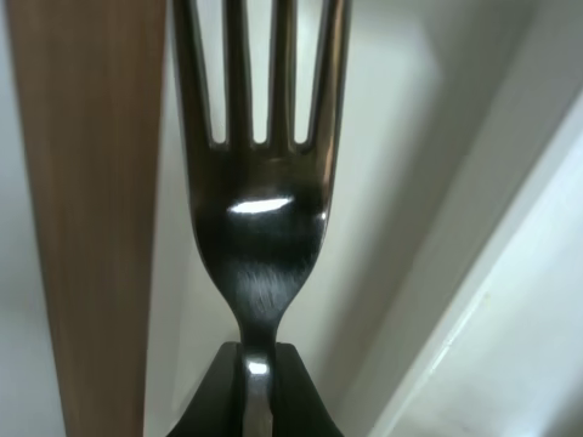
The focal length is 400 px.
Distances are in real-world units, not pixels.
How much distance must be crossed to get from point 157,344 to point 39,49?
18.9cm

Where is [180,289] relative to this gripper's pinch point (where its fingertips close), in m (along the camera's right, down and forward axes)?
(-0.043, -0.001, 0.086)

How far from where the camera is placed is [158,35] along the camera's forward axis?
18.7 centimetres

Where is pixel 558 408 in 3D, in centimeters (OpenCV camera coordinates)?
(11.5, 8.2, 18.1)

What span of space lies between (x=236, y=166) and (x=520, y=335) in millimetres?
159

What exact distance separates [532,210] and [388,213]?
52 millimetres

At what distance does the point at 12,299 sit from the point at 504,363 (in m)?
0.350

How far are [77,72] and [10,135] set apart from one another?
8.5 centimetres

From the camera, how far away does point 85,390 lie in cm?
37.3

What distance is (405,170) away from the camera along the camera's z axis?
0.543 feet

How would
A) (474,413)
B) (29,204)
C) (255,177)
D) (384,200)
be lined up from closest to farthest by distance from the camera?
(255,177) < (384,200) < (474,413) < (29,204)

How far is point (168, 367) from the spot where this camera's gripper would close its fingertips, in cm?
13.5

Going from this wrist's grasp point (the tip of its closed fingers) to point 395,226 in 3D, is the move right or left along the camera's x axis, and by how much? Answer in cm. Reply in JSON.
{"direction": "right", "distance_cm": 5.4}

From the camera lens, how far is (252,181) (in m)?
0.076

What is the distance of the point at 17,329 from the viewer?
12.79 inches

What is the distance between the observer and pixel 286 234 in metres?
0.079

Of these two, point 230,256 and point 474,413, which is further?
point 474,413

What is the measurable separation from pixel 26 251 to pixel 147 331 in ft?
0.408

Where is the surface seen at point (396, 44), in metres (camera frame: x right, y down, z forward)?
(0.038, -0.064, 0.148)

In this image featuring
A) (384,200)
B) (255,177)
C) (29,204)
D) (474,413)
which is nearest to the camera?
(255,177)

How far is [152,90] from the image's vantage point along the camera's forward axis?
20.1cm

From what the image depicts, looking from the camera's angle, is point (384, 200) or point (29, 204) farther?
point (29, 204)

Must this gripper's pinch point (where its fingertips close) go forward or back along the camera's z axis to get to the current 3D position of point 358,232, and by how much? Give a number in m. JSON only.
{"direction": "forward", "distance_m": 0.089}

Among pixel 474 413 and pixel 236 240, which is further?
pixel 474 413

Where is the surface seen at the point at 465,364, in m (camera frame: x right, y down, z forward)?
(0.081, 0.069, 0.193)

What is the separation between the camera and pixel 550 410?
0.183 meters

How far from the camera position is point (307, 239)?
0.262ft
